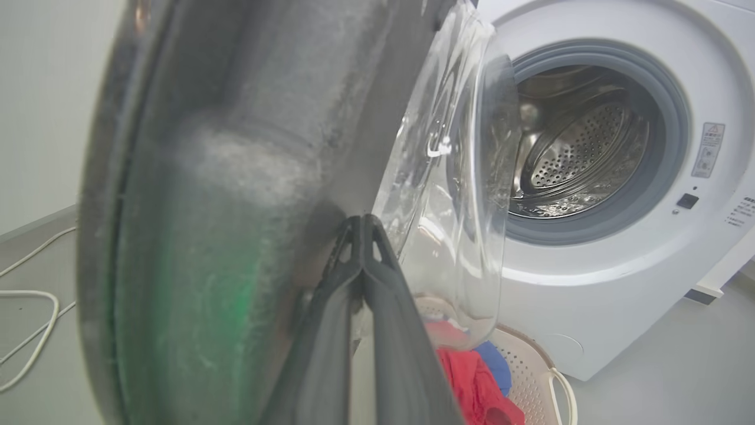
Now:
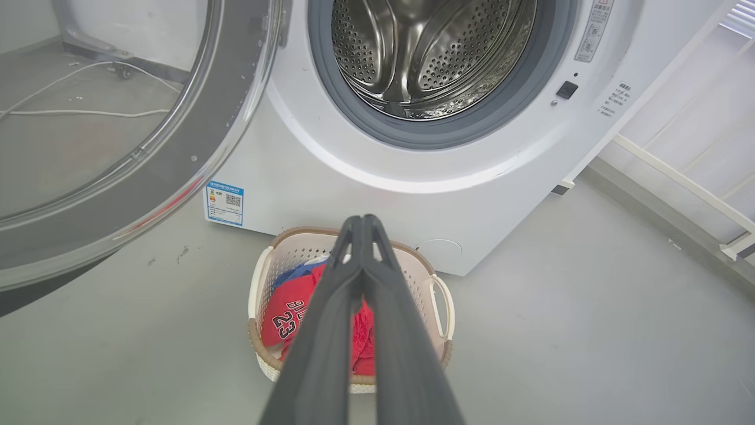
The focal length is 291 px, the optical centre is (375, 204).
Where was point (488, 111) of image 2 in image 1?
[609, 216]
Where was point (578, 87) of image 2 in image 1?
[699, 199]
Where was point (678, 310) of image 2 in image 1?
out of view
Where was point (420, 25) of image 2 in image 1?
[533, 135]
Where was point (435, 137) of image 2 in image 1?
[556, 235]
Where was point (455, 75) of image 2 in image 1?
[569, 175]
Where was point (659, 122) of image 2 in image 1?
out of view
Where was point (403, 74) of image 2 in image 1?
[517, 173]
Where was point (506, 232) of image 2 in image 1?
[634, 335]
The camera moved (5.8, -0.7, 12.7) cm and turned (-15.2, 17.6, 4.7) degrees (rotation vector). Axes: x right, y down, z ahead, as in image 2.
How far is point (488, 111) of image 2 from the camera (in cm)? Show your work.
Same point in image 1: (609, 216)
Lens distortion: small
Corrected for the turn = (609, 216) rotated by (15.2, -17.6, -4.7) degrees = (489, 128)
Shift in y = 128 - 111 = 17 px
Pixels from centre = 128 - 204 = -76 px
Depth = (focal length × move down - pixels from centre × move ahead) / shift = (291 × (-0.7) - (-76) × 12.7) / 17 = (-203.7 - (-965.2)) / 17 = 761.5 / 17 = 44.8 cm
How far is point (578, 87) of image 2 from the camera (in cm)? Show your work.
Same point in image 1: (699, 199)
Lens distortion: too large to triangulate
Depth by eye ≈ 40.8 cm
